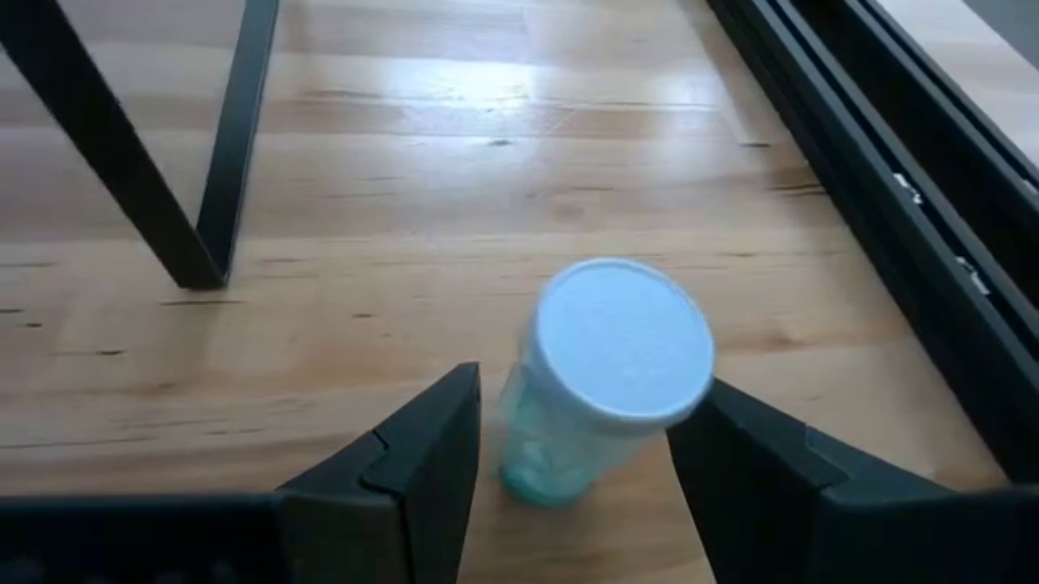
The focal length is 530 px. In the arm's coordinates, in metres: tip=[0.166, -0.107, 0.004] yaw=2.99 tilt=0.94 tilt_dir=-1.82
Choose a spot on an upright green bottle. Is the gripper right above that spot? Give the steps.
Upright green bottle: at (593, 390)
Going straight down, the gripper lands at: (581, 382)
Offset right in the image ≈ -0.008 m, ignoring height (the point only appears right of the landing spot because of the viewpoint)
Offset up in the image ≈ -0.016 m
Image right, in the arm's axes = (cos(yaw), sin(yaw)) = (cos(2.99), sin(2.99)) = (-0.989, 0.151)
Image up, in the arm's axes = (-sin(yaw), cos(yaw)) = (-0.151, -0.989)
Move = offset right × image right + offset up × image up = -0.008 × (-0.989, 0.151) + (-0.016) × (-0.151, -0.989) = (0.010, 0.015) m
New position = tip + move = (0.166, -0.107) + (0.010, 0.015) = (0.176, -0.092) m
Length of the move = √(0.010² + 0.015²) = 0.018 m
Lined up (within 0.02 m)? 0.018 < 0.02, so yes
